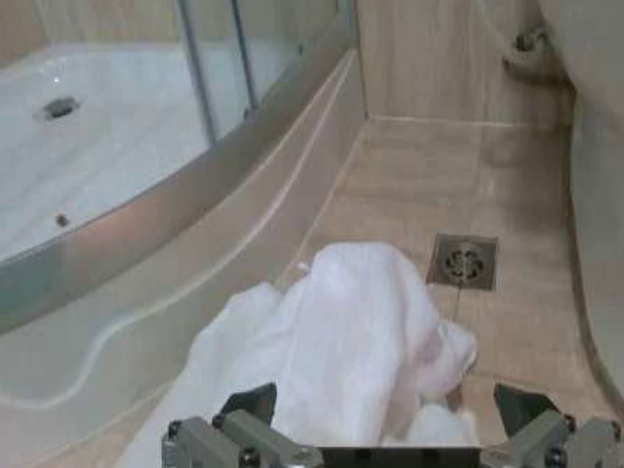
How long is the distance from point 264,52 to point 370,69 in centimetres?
33.1

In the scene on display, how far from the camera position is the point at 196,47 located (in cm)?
64.7

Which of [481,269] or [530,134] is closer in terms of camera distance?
[481,269]

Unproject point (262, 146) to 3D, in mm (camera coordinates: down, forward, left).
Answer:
(-104, 732, 77)

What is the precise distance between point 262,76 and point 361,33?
352 mm

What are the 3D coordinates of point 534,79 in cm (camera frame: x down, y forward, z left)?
(-23.8, 88.7, -45.4)

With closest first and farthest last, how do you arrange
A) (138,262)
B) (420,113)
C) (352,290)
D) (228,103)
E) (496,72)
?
(352,290) < (138,262) < (228,103) < (496,72) < (420,113)

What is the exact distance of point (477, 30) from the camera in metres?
0.884

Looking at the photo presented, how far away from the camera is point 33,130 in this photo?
1087mm

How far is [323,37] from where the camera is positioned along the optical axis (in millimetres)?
924

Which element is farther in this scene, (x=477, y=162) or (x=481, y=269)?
(x=477, y=162)

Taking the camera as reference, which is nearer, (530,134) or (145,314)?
(145,314)

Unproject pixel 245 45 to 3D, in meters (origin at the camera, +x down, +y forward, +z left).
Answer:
(-0.209, 0.691, 0.097)

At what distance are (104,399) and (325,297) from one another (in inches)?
14.63

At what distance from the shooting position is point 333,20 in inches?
38.00

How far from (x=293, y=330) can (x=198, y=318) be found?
0.299 metres

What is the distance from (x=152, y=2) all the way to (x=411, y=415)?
1.019 m

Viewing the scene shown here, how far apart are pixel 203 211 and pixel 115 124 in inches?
19.06

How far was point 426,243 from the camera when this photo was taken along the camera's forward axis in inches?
30.57

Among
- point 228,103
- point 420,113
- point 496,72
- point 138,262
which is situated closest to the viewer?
point 138,262

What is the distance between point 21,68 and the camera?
127.5 centimetres

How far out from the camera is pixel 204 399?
493mm

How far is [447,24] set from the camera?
903 mm
